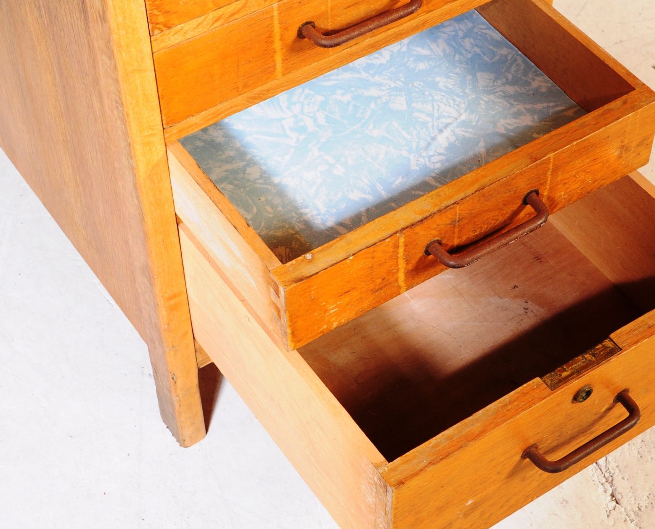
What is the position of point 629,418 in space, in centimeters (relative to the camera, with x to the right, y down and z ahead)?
(31, 16, 117)

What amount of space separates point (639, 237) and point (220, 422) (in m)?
0.59

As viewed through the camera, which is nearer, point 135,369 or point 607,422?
point 607,422

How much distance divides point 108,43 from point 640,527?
865mm

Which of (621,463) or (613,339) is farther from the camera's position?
(621,463)

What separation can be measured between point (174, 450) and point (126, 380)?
0.13 metres

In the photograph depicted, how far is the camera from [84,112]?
1.17 m

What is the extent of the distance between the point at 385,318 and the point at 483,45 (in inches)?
14.1

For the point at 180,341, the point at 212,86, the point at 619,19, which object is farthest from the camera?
the point at 619,19

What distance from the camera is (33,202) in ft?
5.78

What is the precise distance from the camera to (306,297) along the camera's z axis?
1032 mm

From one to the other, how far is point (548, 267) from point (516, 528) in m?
0.33

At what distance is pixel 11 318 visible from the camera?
1624 mm

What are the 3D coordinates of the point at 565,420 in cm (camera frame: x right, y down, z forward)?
(24, 16, 115)

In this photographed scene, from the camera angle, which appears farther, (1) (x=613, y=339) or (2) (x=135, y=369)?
(2) (x=135, y=369)

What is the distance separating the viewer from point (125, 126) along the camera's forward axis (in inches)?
42.2

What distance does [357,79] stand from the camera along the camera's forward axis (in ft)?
4.50

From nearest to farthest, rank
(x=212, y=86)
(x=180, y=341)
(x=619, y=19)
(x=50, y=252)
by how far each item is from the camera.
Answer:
(x=212, y=86) < (x=180, y=341) < (x=50, y=252) < (x=619, y=19)

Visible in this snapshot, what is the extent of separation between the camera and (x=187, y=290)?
1.29 metres

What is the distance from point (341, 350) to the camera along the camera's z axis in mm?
1416

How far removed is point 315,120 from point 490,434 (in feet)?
1.45

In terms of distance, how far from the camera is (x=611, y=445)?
4.05 ft

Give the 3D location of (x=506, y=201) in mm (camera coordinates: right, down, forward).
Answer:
(175, -61, 1123)
